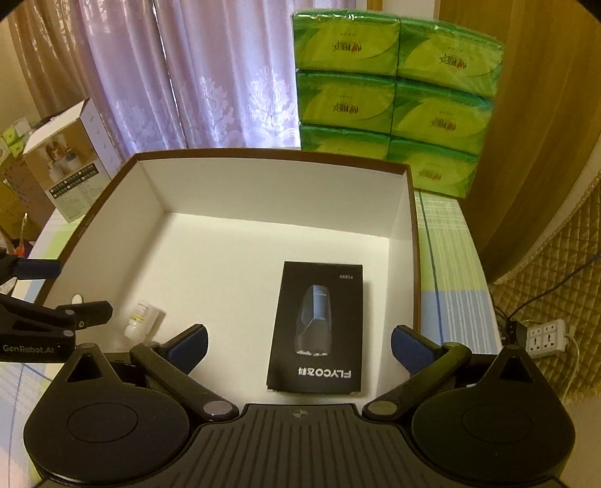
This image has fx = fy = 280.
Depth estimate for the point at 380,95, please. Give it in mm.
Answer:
303
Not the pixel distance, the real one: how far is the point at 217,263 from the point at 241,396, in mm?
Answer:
166
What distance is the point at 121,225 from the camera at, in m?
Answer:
0.31
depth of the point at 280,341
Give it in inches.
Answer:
9
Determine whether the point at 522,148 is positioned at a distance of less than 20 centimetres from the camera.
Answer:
No.
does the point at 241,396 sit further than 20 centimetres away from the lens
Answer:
Yes.
